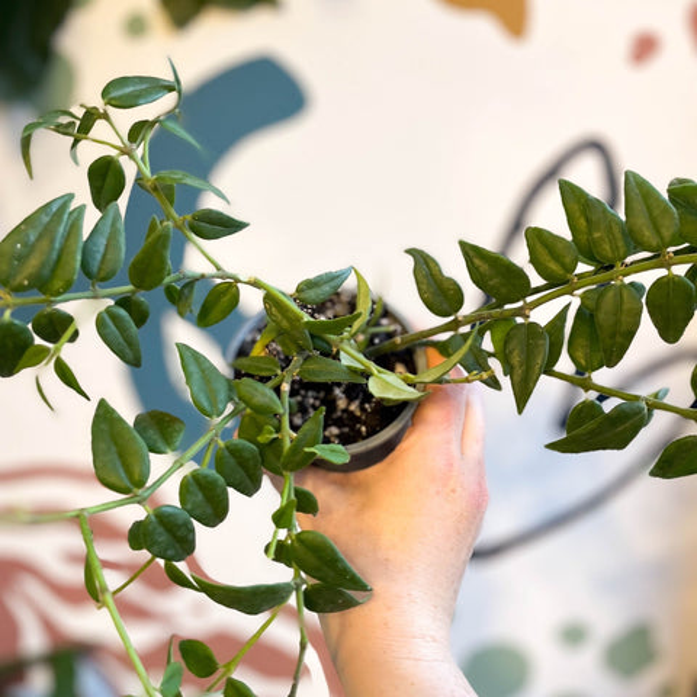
* **the plant stem @ column 243, row 651 physical width (cm):** 0.3
* **the green leaf @ column 247, row 596 z-depth (cm):** 51.5
* **the black plastic pot @ column 368, row 445 real width (cm):** 9.7
